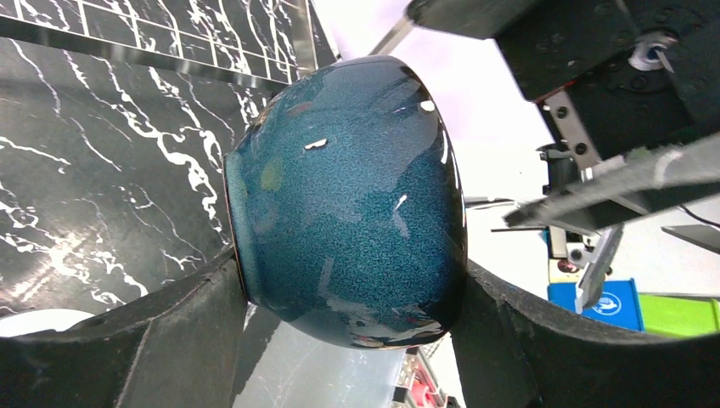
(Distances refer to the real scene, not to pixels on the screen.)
Between the point at (585, 95) and the point at (173, 319), the distance is 19.3 cm.
The point at (173, 319) is at a depth of 7.8 cm.
The point at (585, 95) is at a depth of 17.3 cm.
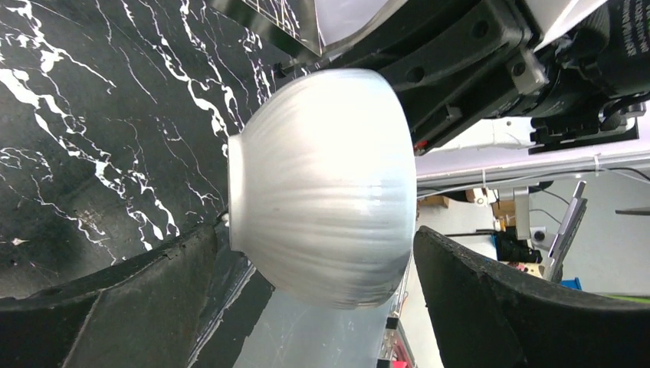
Between the point at (195, 277) and the point at (242, 277), the distance is 27.9 cm.
The point at (249, 52) is at a depth of 44.8 cm.
The point at (627, 255) is at a depth of 231.0 cm.
